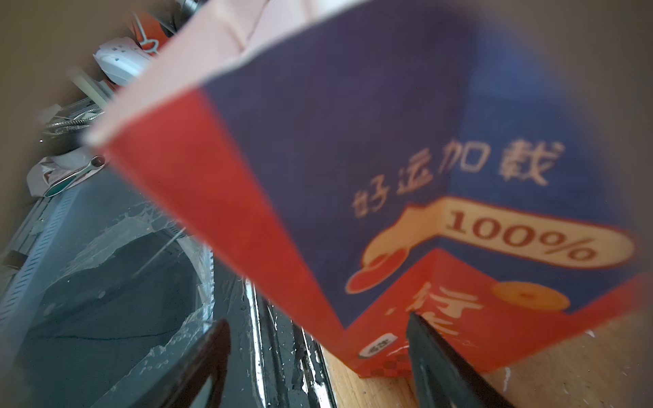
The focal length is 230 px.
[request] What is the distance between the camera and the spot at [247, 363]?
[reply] The z-distance from the camera to the spot at [247, 363] is 9.8 in.
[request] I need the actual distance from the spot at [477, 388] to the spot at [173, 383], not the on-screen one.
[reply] The estimated distance from the spot at [173, 383] to the spot at [477, 388] is 3.2 in.
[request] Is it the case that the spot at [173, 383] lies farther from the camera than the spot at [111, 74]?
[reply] nope
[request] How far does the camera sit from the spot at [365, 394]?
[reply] The z-distance from the camera to the spot at [365, 394] is 8.3 in.
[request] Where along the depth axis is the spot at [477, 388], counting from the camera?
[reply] The distance from the camera to the spot at [477, 388] comes out to 2.4 in.
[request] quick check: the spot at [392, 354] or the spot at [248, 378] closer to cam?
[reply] Of the spot at [392, 354] and the spot at [248, 378], the one in front from the camera's view is the spot at [392, 354].
